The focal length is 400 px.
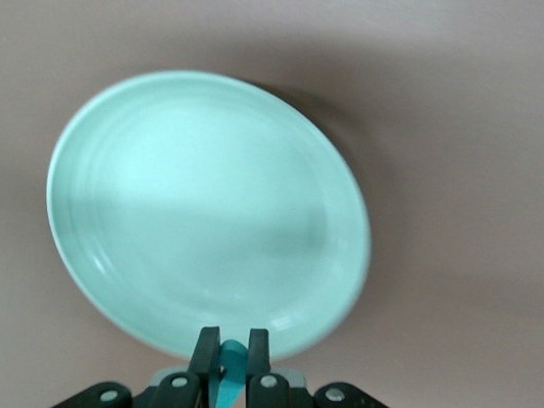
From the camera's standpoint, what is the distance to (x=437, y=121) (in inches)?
8.48

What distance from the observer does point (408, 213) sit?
0.787ft

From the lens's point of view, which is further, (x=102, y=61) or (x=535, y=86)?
(x=102, y=61)

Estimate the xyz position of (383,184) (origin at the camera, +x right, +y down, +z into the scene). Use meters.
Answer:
(0.065, -0.012, 0.234)

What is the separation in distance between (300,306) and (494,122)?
157 mm

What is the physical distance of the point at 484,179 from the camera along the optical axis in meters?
0.225

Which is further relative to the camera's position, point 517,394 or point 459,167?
point 517,394

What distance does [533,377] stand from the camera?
0.280 metres

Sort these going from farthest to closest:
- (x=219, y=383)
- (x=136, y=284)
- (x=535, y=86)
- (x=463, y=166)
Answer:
(x=136, y=284) → (x=463, y=166) → (x=535, y=86) → (x=219, y=383)

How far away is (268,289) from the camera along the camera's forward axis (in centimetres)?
27.1

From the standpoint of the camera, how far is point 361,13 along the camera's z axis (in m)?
0.199

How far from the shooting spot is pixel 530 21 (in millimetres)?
190

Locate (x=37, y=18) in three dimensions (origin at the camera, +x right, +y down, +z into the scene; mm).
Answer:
(-134, -106, 219)

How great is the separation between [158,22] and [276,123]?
85 millimetres

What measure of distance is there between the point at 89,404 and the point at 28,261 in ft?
0.781

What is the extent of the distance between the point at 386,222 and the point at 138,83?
0.536 ft

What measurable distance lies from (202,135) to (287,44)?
0.070m

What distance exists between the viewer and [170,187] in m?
0.250

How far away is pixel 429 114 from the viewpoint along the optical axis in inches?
8.45

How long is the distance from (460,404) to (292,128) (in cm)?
24.6

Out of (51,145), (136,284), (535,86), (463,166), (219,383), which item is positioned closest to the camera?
(219,383)

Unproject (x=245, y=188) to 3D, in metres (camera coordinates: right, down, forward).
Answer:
(-0.016, -0.010, 0.243)
